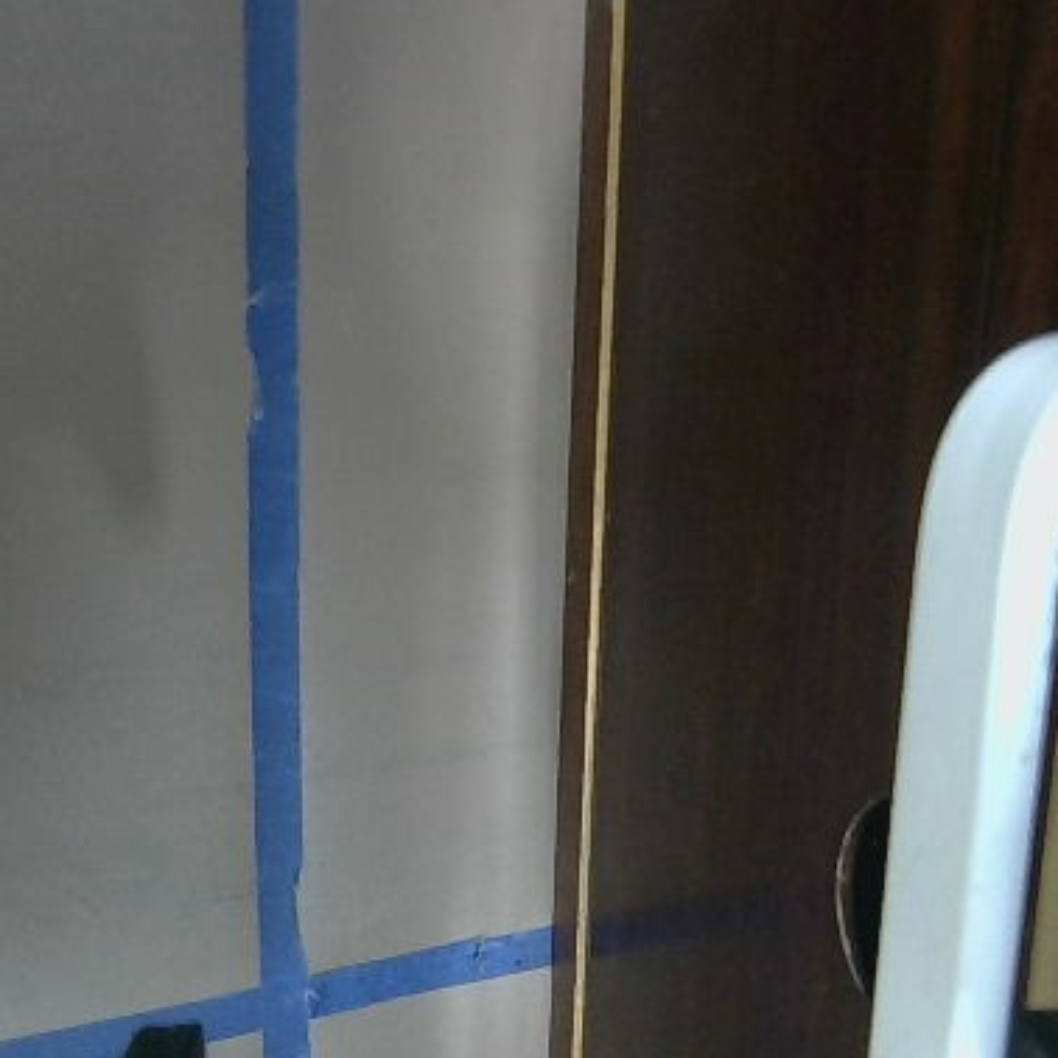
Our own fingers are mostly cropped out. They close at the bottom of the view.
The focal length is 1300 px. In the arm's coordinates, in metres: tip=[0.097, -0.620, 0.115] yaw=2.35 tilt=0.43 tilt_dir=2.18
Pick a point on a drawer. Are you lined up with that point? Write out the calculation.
Drawer: pixel (796, 468)
Spot straight below the gripper: (320, 768)
Gap right in the image: about 0.058 m
Gap up in the image: about 0.065 m
Image right, in the arm's axes = (cos(yaw), sin(yaw)) = (cos(2.35), sin(2.35)) = (-0.703, 0.711)
Image up, in the arm's axes = (-sin(yaw), cos(yaw)) = (-0.711, -0.703)
Move = gap right * image right + gap up * image up = 0.058 * (-0.703, 0.711) + 0.065 * (-0.711, -0.703) = (-0.087, -0.004) m
New position = tip + move = (0.097, -0.620) + (-0.087, -0.004) = (0.010, -0.624) m
Length of the move = sqrt((-0.087)^2 + (-0.004)^2) = 0.087 m
Lined up (within 0.02 m)? 0.087 >= 0.02, so no
